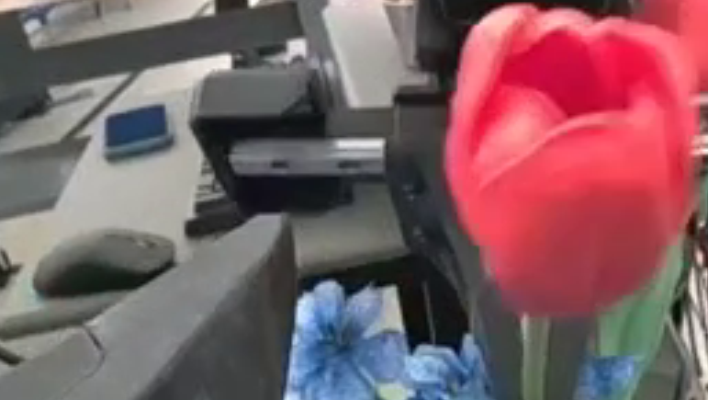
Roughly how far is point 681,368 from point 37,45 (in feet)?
8.513

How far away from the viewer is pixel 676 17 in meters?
0.204

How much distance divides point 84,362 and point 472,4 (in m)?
0.165

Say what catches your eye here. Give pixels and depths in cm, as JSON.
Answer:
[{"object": "red tulip", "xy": [571, 153], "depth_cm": 13.5}]

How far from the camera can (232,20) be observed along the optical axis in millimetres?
2521

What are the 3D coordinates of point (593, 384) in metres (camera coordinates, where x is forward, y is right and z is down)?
(0.210, 0.057, 0.043)

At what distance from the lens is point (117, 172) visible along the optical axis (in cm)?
102.0

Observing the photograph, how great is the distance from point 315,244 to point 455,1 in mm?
580

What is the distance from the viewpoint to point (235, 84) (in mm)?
246

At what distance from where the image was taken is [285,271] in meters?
0.100

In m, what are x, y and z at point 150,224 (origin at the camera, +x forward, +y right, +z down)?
(0.862, -0.190, 0.021)

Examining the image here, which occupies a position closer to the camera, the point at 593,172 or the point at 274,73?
the point at 593,172

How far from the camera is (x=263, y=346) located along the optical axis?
9.3 centimetres

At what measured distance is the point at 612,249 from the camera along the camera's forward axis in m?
0.140

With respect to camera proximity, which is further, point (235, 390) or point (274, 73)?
point (274, 73)

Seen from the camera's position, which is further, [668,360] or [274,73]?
[668,360]

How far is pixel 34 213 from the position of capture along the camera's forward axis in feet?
8.333

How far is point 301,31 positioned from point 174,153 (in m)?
1.402
